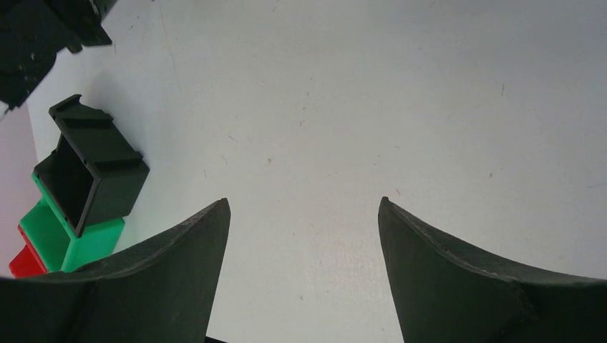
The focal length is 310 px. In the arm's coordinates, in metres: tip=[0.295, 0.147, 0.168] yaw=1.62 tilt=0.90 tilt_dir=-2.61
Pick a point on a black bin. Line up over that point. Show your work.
Black bin: pixel (94, 171)
Going straight down, the gripper lands at: (389, 171)
Gap right in the picture ≈ -0.345 m
Gap up in the picture ≈ -0.013 m
Picture right, in the arm's axes = (cos(yaw), sin(yaw)) = (cos(1.62), sin(1.62)) = (-0.049, 0.999)
Picture up, in the arm's axes = (-sin(yaw), cos(yaw)) = (-0.999, -0.049)
Move = gap right × picture right + gap up × picture up = -0.345 × (-0.049, 0.999) + (-0.013) × (-0.999, -0.049) = (0.030, -0.344) m
New position = tip + move = (0.295, 0.147) + (0.030, -0.344) = (0.325, -0.197) m
Distance to move = √(0.030² + (-0.344)²) = 0.345 m
Already lined up (within 0.02 m)? 0.345 ≥ 0.02, so no
